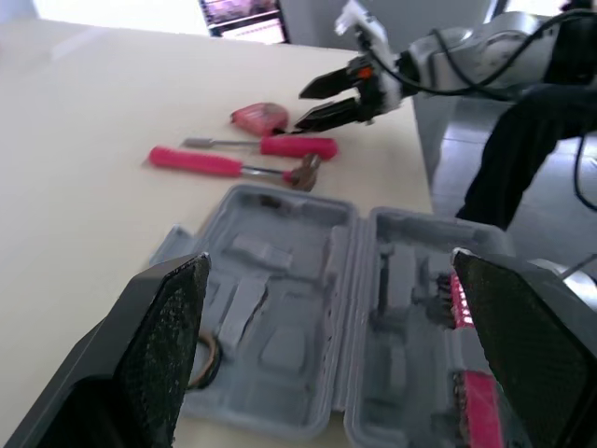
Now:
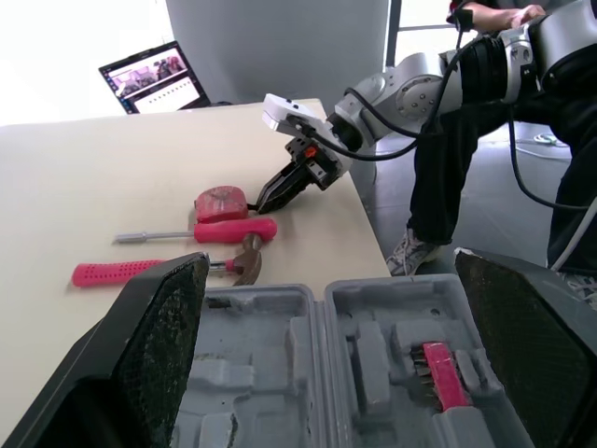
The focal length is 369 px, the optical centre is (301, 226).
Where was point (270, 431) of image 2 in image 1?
[296, 306]
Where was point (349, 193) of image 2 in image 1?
[412, 143]
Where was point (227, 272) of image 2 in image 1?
[283, 180]
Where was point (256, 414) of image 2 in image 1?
[286, 291]
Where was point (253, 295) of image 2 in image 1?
[303, 201]
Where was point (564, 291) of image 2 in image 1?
on the gripper
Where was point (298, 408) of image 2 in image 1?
[323, 295]
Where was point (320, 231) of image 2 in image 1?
[376, 168]
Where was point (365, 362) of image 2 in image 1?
[393, 274]
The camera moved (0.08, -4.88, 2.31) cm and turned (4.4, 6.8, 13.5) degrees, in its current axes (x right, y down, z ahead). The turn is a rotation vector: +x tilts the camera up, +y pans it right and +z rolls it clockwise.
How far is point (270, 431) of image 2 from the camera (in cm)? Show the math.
In image 1: (296, 306)
Lens distortion: small
With the camera's turn undone = (296, 306) rotated by (-4.4, -6.8, -13.5) degrees = (275, 341)
Shift in y = 341 - 431 = -90 px
Pixels from centre = 341 - 226 = 115 px
Depth = (focal length * move down - pixels from centre * move ahead) / shift = (369 * (-4.88) - 115 * 2.31) / (-90) = (-1800.72 - 265.65) / (-90) = -2066.37 / (-90) = 23.0 cm
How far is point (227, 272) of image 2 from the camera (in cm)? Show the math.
In image 1: (283, 180)
Lens distortion: small
With the camera's turn undone = (283, 180) rotated by (-4.4, -6.8, -13.5) degrees = (232, 219)
Shift in y = 219 - 272 = -53 px
Pixels from centre = 219 - 226 = -7 px
Depth = (focal length * move down - pixels from centre * move ahead) / shift = (369 * (-4.88) - (-7) * 2.31) / (-53) = (-1800.72 - (-16.17)) / (-53) = -1784.55 / (-53) = 33.7 cm
